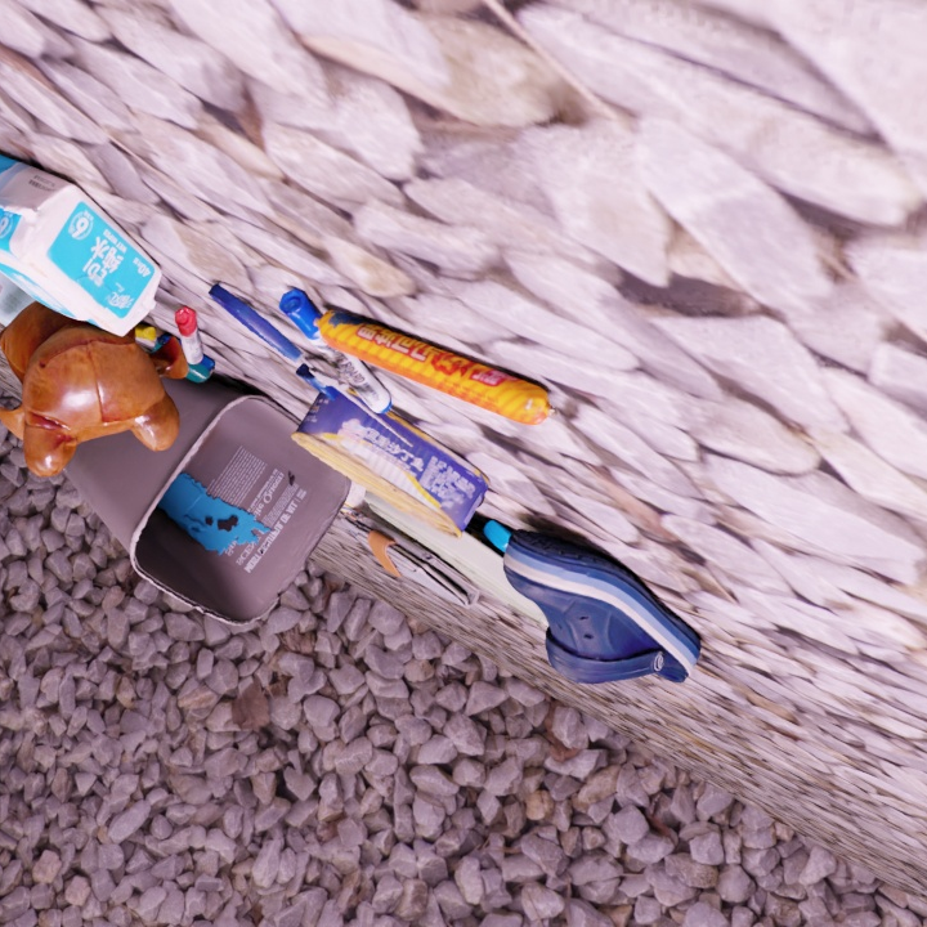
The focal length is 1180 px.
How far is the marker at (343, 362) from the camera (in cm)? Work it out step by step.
Edges: (285, 293), (387, 413)
Actual span across the line of sight ≈ 9.8 cm
Span in the image = √((387 - 285)² + (413 - 293)²) = 157 px
Depth = focal length × actual span / span in the image = 1180 × 9.8 / 157 = 73.7 cm
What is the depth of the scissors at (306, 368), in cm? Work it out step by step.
Edges: (208, 293), (382, 419)
Actual span across the line of sight ≈ 13.9 cm
Span in the image = √((382 - 208)² + (419 - 293)²) = 215 px
Depth = focal length × actual span / span in the image = 1180 × 13.9 / 215 = 76.3 cm
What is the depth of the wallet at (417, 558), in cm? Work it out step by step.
Edges: (341, 513), (475, 602)
Actual span across the line of sight ≈ 16.3 cm
Span in the image = √((475 - 341)² + (602 - 513)²) = 161 px
Depth = focal length × actual span / span in the image = 1180 × 16.3 / 161 = 119.5 cm
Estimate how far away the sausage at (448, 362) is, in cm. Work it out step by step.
Edges: (317, 319), (551, 411)
Actual span across the line of sight ≈ 13.4 cm
Span in the image = √((551 - 317)² + (411 - 319)²) = 251 px
Depth = focal length × actual span / span in the image = 1180 × 13.4 / 251 = 63.0 cm
